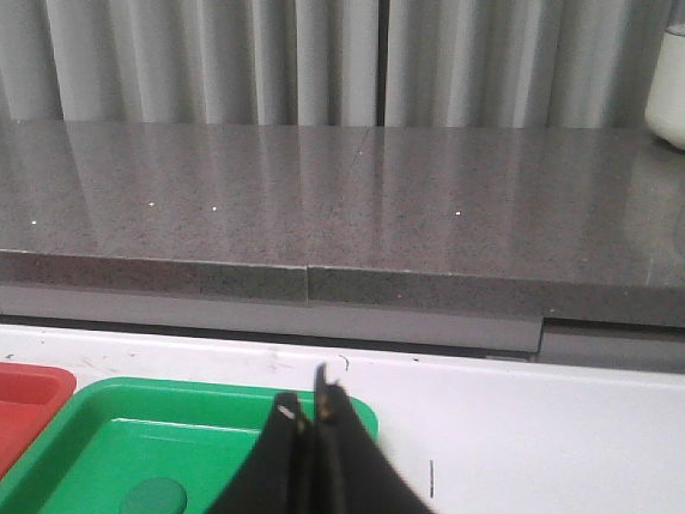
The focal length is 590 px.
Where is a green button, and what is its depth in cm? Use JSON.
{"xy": [153, 506], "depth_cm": 33.7}
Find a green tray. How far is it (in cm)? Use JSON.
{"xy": [127, 430], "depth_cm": 50.5}
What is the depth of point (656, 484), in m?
0.437
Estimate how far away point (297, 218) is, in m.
0.695
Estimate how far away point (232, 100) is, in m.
1.162
